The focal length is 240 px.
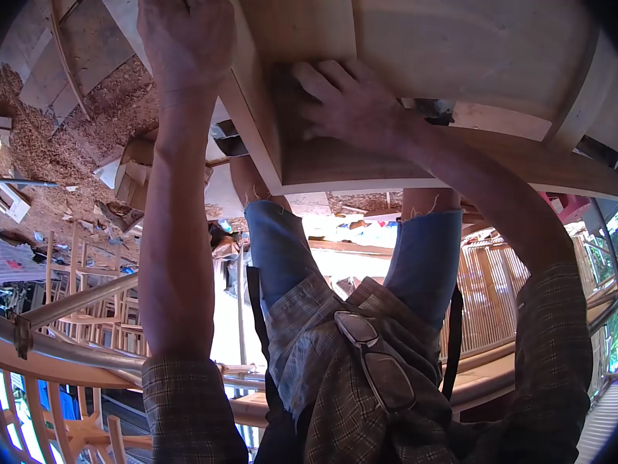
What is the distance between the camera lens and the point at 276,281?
398 millimetres

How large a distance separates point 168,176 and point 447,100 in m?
0.347

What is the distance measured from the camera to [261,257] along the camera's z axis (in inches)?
16.55

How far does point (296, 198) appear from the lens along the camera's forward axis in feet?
3.822

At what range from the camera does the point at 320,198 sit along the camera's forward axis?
3.768ft

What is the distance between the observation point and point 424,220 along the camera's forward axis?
318 millimetres

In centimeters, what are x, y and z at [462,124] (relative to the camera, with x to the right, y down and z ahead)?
(52.5, -36.8, 62.3)

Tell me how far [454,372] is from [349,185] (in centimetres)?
35.1

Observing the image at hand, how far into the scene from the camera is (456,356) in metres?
0.300

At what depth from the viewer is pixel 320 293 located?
383mm

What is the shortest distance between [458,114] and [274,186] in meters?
0.723

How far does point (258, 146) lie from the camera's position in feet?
0.692

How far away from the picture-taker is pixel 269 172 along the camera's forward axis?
24.8 centimetres

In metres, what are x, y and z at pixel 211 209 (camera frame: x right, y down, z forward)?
(-0.550, -0.129, 1.267)

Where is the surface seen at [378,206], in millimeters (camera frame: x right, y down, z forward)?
(371, -135, 1226)
